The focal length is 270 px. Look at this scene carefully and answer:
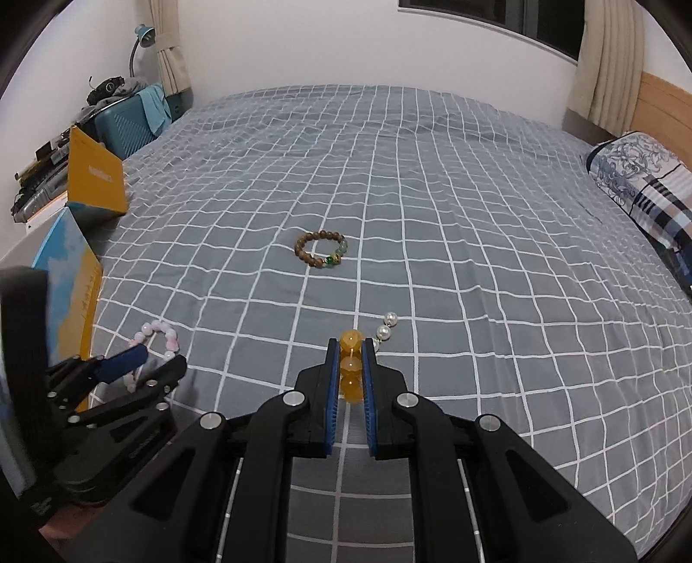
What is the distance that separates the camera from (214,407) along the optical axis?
6.60 inches

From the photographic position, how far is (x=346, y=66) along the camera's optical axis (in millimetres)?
797

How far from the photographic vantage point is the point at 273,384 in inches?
7.24

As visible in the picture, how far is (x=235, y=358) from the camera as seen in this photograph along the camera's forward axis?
19.6cm

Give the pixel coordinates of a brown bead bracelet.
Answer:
(320, 249)

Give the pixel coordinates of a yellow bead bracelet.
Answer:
[350,366]

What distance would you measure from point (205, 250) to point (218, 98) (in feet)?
3.675

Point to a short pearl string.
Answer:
[385, 329]

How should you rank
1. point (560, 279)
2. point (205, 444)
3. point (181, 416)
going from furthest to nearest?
point (560, 279), point (181, 416), point (205, 444)

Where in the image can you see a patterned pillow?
(645, 186)

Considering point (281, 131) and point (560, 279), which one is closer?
point (560, 279)

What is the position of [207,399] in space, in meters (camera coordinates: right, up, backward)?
(-0.114, -0.092, -0.172)

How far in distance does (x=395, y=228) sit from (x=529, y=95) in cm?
106.4

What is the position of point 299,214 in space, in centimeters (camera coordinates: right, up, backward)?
(-7.1, 8.9, -33.6)

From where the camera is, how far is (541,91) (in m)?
0.686

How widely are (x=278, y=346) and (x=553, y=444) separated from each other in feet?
0.803

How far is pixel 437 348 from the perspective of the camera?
8.17 inches

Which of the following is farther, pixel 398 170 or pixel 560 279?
pixel 398 170

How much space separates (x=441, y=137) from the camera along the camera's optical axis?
2.084 ft

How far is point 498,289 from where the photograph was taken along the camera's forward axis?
0.820ft

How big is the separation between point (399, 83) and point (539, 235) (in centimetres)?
87.1
